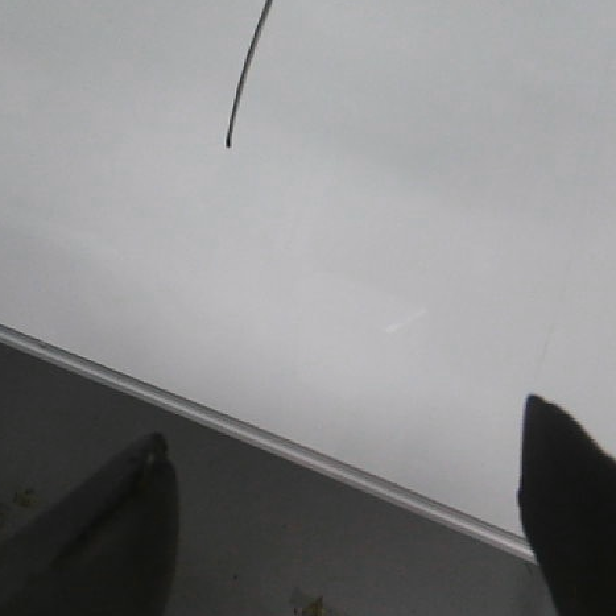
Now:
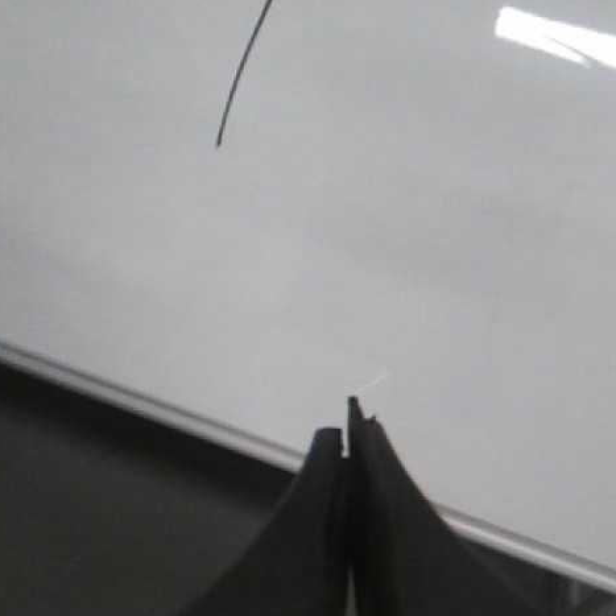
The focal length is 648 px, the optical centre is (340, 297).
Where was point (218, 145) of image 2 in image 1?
[228, 146]
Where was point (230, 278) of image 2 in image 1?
[250, 287]
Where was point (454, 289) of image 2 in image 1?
[502, 315]
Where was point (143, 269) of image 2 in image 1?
[155, 271]
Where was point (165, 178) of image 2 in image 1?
[174, 177]
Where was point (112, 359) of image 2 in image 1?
[130, 358]
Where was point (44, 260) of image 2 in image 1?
[50, 255]
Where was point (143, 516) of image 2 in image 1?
[179, 447]
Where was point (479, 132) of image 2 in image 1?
[542, 144]
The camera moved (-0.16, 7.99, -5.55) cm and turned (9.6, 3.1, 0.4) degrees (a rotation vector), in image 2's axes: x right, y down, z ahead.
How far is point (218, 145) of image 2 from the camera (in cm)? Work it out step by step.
Match in image 1: (228, 146)
Lens distortion: small
With the camera's turn undone = (228, 146) rotated by (-9.6, -3.1, -0.4) degrees = (194, 257)
Disparity in y = 257 - 145 = 112 px
Pixels from centre = 257 - 297 = -40 px
Depth = (focal length * move down - pixels from centre * move ahead) / disparity = (648 * 7.99 - (-40) * (-5.55)) / 112 = (5177.52 - 222) / 112 = 4955.52 / 112 = 44.2 cm
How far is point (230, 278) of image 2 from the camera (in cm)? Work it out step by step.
Match in image 1: (250, 287)
Lens distortion: small
With the camera's turn undone = (250, 287) rotated by (-9.6, -3.1, -0.4) degrees = (213, 398)
Disparity in y = 398 - 278 = 120 px
Pixels from centre = 398 - 297 = 101 px
Depth = (focal length * move down - pixels from centre * move ahead) / disparity = (648 * 7.99 - 101 * (-5.55)) / 120 = (5177.52 - (-560.55)) / 120 = 5738.07 / 120 = 47.8 cm
